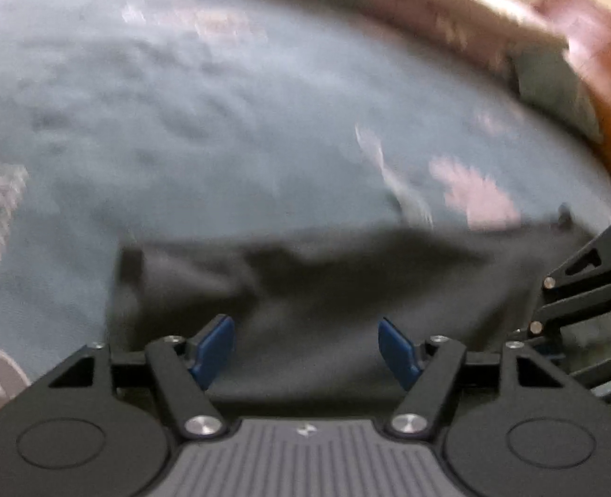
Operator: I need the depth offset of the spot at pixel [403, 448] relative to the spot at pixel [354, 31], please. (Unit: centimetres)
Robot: -59
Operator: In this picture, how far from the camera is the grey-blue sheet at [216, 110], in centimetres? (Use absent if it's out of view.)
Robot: 30
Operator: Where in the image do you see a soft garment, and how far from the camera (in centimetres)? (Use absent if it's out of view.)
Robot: [310, 294], 22 centimeters
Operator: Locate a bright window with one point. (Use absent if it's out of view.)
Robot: absent
